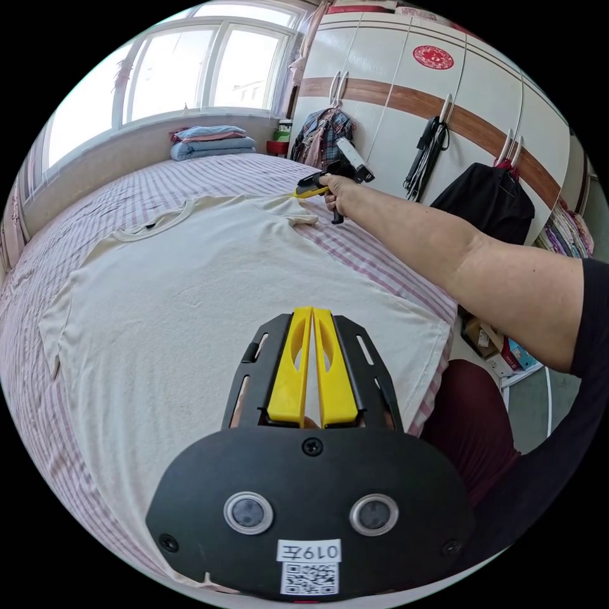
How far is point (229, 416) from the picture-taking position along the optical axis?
6.1 centimetres

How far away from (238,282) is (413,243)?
25.8 cm

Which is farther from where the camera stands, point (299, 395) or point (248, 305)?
point (248, 305)

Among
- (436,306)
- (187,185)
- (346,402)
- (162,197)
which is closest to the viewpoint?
(346,402)

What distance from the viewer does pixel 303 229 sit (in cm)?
35.9

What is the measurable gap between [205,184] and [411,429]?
0.810 metres

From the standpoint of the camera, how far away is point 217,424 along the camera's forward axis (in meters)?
0.132

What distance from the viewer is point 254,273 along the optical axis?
0.826ft

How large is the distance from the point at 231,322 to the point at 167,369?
0.091 m

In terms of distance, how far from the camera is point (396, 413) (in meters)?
0.061

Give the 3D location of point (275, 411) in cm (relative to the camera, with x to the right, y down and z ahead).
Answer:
(-1.3, 3.9, 6.2)

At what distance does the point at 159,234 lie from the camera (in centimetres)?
27.4

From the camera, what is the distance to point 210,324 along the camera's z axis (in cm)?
19.1

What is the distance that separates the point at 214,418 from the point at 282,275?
0.203 m

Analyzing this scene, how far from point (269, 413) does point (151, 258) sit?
0.334 meters

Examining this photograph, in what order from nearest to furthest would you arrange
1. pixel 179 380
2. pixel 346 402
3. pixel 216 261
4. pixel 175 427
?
pixel 346 402 < pixel 175 427 < pixel 179 380 < pixel 216 261

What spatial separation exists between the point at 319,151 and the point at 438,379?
1.542 m

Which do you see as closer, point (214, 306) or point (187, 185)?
point (214, 306)

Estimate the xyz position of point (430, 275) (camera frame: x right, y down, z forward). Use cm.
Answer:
(18.7, -5.1, 23.3)

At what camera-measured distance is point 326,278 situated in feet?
0.890

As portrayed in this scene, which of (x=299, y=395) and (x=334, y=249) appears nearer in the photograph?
(x=299, y=395)

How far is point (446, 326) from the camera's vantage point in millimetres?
240

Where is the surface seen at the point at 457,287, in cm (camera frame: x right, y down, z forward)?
(20.8, -3.0, 19.5)
